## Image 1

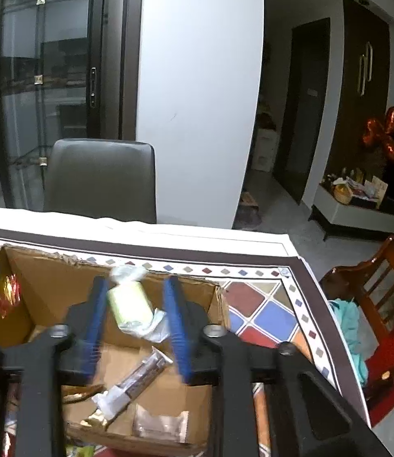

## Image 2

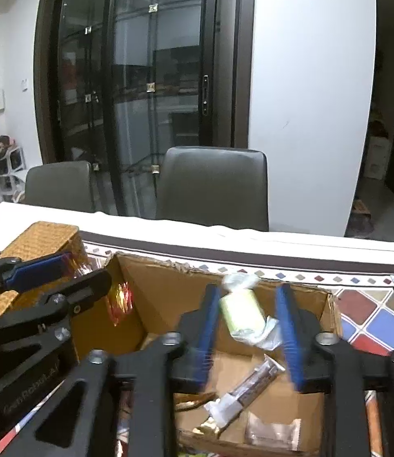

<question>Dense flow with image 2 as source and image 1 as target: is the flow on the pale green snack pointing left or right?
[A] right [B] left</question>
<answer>B</answer>
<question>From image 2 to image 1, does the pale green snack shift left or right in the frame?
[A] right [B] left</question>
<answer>B</answer>
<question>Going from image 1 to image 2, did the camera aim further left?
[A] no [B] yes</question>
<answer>B</answer>
